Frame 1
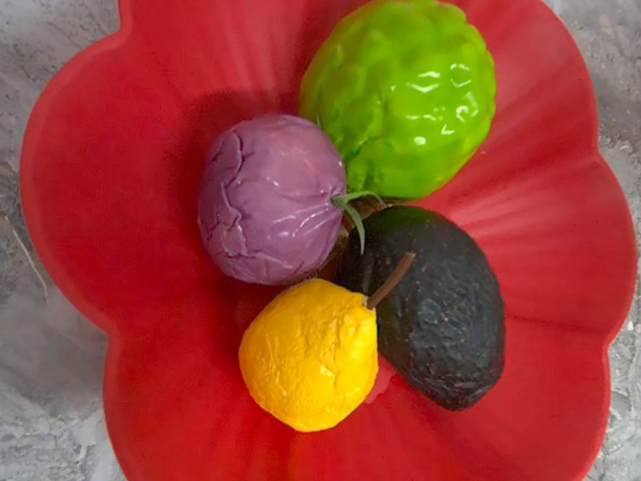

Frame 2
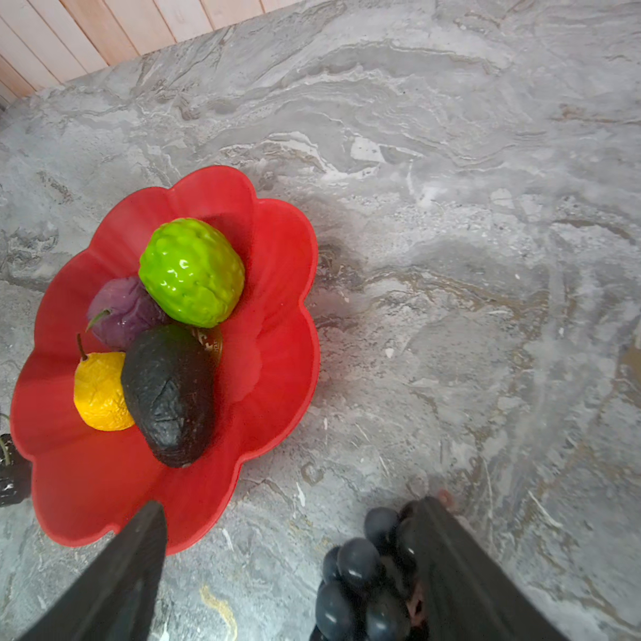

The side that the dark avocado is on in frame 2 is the left.
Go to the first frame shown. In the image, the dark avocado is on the right.
